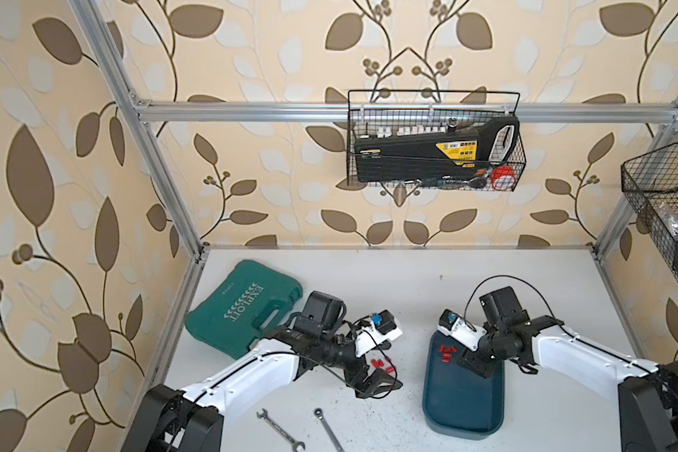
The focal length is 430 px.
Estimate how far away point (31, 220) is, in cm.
68.6
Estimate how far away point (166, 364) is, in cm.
101.3
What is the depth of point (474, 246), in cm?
126.7
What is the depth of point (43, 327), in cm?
71.3
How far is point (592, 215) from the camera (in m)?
1.174
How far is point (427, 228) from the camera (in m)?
1.217
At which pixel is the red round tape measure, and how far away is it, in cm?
(503, 176), 87.7 cm
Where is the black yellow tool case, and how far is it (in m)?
(460, 153), 0.849 m
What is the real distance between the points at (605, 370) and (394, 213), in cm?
74.4
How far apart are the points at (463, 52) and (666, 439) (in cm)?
76.0
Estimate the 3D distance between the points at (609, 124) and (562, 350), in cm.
64.9
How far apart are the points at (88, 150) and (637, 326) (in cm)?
132.7
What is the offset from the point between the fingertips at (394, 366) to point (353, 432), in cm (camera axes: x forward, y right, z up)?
6.3, -8.3, -14.9
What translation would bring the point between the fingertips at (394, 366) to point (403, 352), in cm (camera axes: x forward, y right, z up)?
19.1, 3.2, 0.0
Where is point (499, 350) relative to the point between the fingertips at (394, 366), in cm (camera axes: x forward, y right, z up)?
-4.9, 19.1, 3.8
